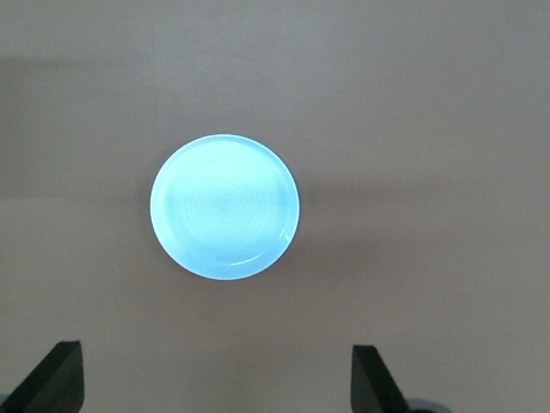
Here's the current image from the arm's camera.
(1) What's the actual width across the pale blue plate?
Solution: 18.9 centimeters
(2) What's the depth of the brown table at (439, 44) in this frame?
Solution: 54.9 centimeters
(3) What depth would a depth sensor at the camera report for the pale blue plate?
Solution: 58.6 centimeters
